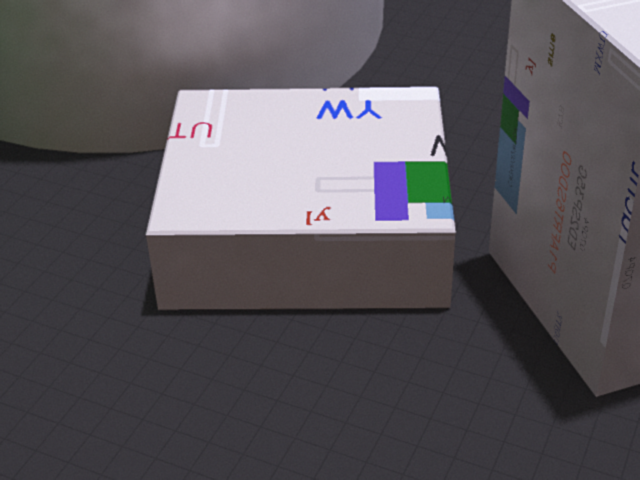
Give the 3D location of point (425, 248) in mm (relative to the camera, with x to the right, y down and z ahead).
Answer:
(29, 2, 300)

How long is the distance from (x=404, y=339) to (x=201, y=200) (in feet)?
0.226

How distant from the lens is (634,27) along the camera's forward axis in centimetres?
24.3

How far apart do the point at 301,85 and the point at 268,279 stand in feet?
0.349

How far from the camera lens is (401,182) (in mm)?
313

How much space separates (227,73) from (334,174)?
73mm

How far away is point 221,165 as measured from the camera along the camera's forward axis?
0.322 metres

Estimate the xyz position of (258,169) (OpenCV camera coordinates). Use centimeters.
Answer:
(-1.8, -2.1, 32.0)

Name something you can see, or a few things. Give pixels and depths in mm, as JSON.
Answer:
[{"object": "box", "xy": [303, 201], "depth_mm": 307}]

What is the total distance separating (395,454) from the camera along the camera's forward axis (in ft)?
0.898

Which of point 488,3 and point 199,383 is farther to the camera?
point 488,3

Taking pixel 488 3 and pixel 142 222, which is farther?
pixel 488 3

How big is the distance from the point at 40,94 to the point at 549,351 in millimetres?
188

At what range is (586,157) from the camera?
0.261m

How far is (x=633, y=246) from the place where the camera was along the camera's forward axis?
0.836ft

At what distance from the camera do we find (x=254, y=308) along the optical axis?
315 millimetres

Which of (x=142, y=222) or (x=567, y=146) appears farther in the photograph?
(x=142, y=222)

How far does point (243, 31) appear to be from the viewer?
0.363m
